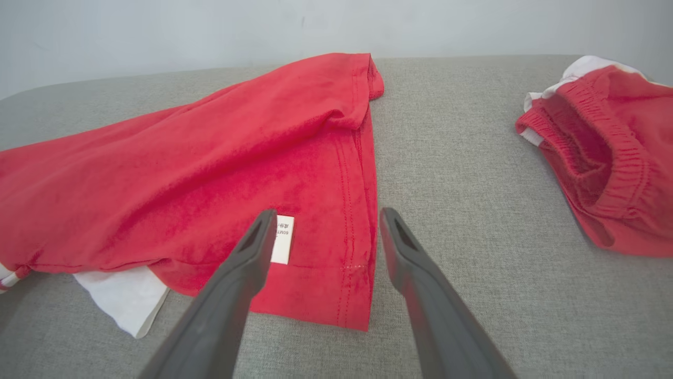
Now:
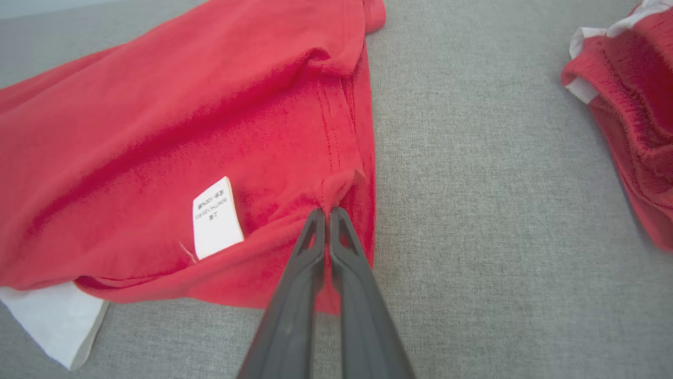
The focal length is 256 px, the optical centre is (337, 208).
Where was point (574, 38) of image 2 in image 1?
[526, 100]
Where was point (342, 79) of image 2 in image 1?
[352, 131]
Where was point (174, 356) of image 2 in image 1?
hidden
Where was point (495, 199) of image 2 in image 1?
[467, 213]
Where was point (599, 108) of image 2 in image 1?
[546, 148]
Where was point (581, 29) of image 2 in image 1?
[529, 94]
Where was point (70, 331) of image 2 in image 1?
[138, 308]
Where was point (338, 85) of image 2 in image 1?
[349, 135]
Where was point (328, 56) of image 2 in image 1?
[342, 115]
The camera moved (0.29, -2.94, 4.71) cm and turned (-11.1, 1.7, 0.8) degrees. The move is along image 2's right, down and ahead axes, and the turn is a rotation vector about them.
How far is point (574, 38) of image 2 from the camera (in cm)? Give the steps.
Same point in image 1: (526, 100)
Lens distortion: too large to triangulate
Depth by eye ~ 17.3 cm
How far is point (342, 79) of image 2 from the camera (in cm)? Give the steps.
Same point in image 1: (352, 131)
Lens distortion: small
Without the rotation = (352, 131) rotated by (11.1, -1.7, -0.8) degrees = (344, 73)
Parallax in y = 73 - 79 = -6 px, too small to triangulate
Depth by eye ~ 17.0 cm
